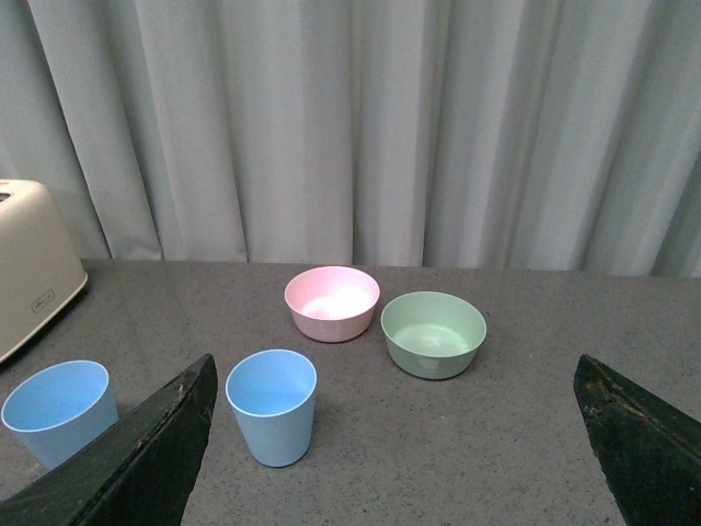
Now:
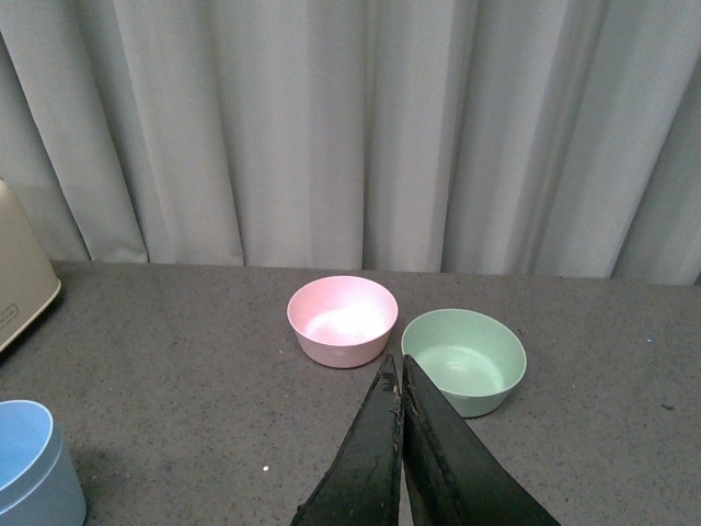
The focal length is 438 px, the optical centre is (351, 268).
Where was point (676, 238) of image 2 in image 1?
[630, 234]
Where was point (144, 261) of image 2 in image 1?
[159, 258]
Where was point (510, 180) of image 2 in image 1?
[480, 183]
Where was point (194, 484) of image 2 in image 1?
hidden
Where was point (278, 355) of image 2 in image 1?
[277, 333]
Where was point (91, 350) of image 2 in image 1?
[115, 329]
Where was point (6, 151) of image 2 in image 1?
[43, 161]
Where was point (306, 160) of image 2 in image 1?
[301, 167]
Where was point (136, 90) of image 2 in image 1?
[157, 108]
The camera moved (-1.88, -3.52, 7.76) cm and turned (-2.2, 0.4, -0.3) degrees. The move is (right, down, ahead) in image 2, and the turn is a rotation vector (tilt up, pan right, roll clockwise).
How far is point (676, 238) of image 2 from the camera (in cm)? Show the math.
In image 1: (630, 234)
Lens distortion: small
Without the rotation = (630, 234) rotated by (2.2, -0.4, 0.3) degrees = (627, 219)
Disparity in x = 627 - 676 = -49 px
Pixels from centre = 627 - 351 = 276 px
Depth = (focal length × move right - pixels from centre × move ahead) / disparity = (438 × (-1.88) - 276 × 7.76) / (-49) = (-823.44 - 2141.76) / (-49) = -2965.2 / (-49) = 60.5 cm
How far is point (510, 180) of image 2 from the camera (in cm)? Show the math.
In image 1: (480, 183)
Lens distortion: small
Without the rotation = (480, 183) rotated by (2.2, -0.4, 0.3) degrees = (478, 166)
Disparity in x = 478 - 510 = -32 px
Pixels from centre = 478 - 351 = 127 px
Depth = (focal length × move right - pixels from centre × move ahead) / disparity = (438 × (-1.88) - 127 × 7.76) / (-32) = (-823.44 - 985.52) / (-32) = -1808.96 / (-32) = 56.5 cm
